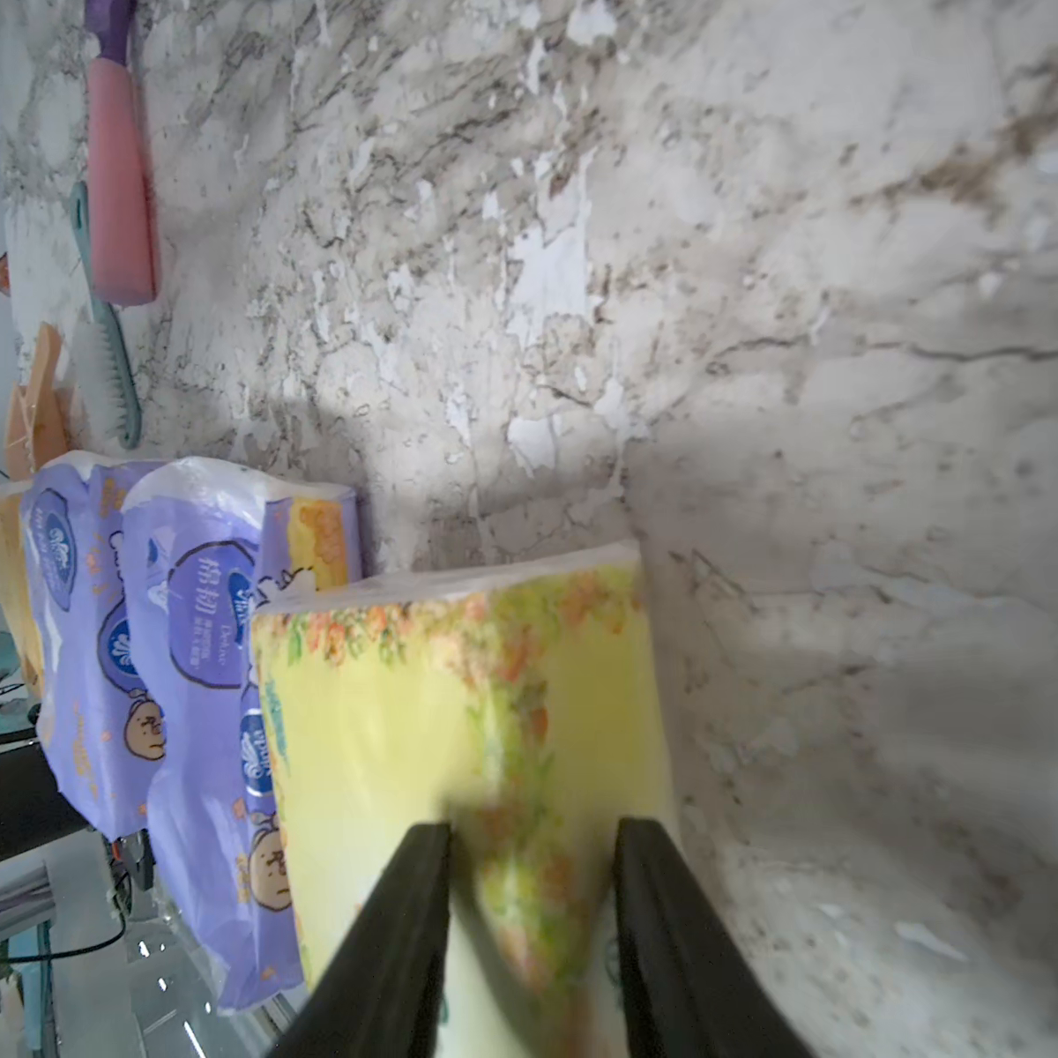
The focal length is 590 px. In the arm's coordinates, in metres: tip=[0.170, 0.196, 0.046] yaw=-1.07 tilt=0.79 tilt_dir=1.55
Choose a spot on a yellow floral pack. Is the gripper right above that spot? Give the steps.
Yellow floral pack: pixel (398, 733)
Where the gripper would land: (520, 863)
Gap right in the picture: about -0.017 m
Gap up in the picture: about 0.019 m
Picture right, in the arm's axes = (cos(yaw), sin(yaw)) = (cos(-1.07), sin(-1.07)) = (0.480, -0.877)
Picture up, in the arm's axes = (-sin(yaw), cos(yaw)) = (0.877, 0.480)
Move = gap right * picture right + gap up * picture up = -0.017 * (0.480, -0.877) + 0.019 * (0.877, 0.480) = (0.009, 0.024) m
New position = tip + move = (0.170, 0.196) + (0.009, 0.024) = (0.179, 0.220) m
Distance to move = sqrt(0.009^2 + 0.024^2) = 0.026 m
Lined up (within 0.02 m)? 0.026 >= 0.02, so no
